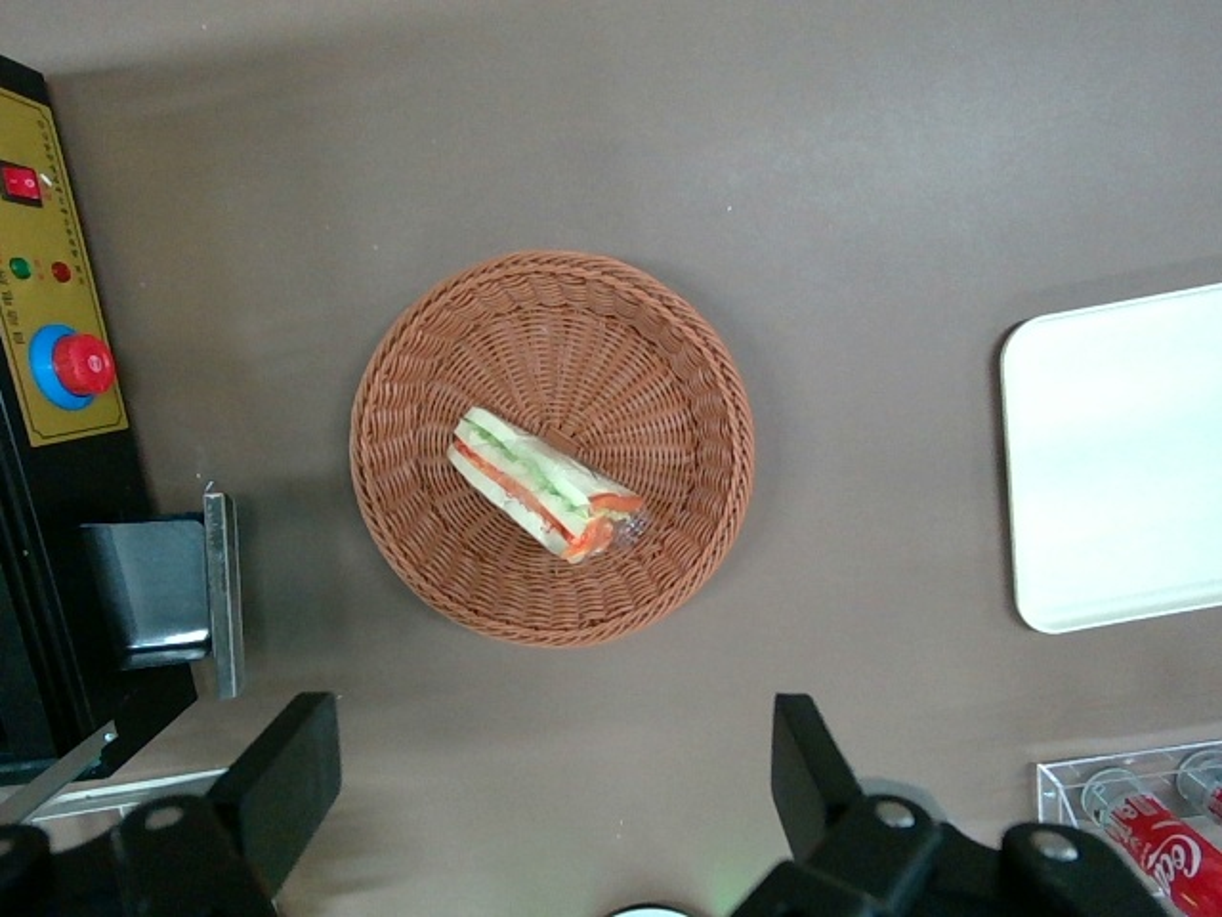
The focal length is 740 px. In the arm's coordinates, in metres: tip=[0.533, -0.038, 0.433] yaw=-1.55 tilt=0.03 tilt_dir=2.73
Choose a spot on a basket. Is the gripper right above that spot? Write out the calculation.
Basket: pixel (566, 342)
Going straight down, the gripper lands at: (603, 432)
Error right in the picture ≈ -0.028 m
Error up in the picture ≈ 0.069 m
Picture right, in the arm's axes = (cos(yaw), sin(yaw)) = (cos(-1.55), sin(-1.55)) = (0.021, -1.000)
Picture up, in the arm's axes = (-sin(yaw), cos(yaw)) = (1.000, 0.021)
Move = error right × picture right + error up × picture up = -0.028 × (0.021, -1.000) + 0.069 × (1.000, 0.021) = (0.068, 0.029) m
New position = tip + move = (0.533, -0.038) + (0.068, 0.029) = (0.601, -0.009) m
Distance to move = √(0.068² + 0.029²) = 0.074 m
Lined up (within 0.02 m)? 0.074 ≥ 0.02, so no
